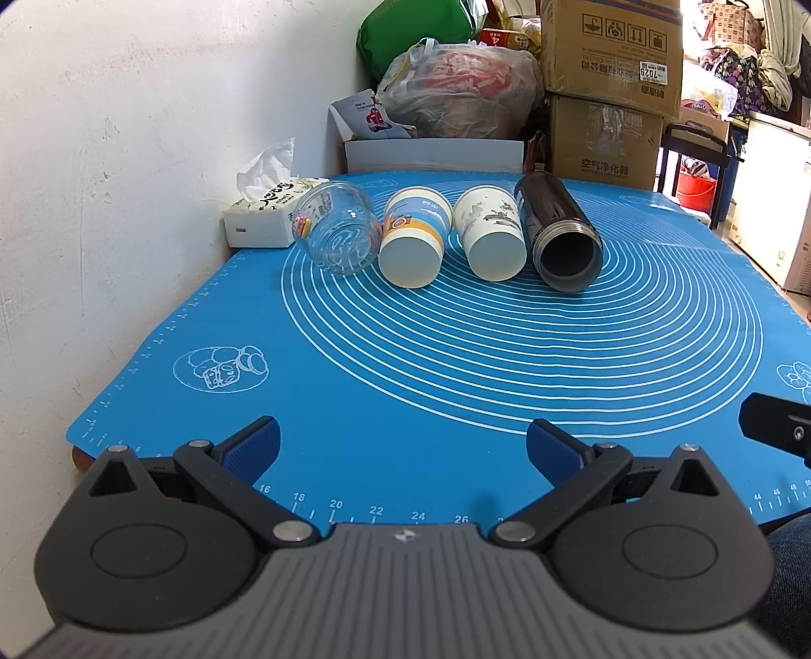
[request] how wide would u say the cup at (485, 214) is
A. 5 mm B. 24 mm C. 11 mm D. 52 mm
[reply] D.
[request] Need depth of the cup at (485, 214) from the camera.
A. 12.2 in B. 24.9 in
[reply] A.
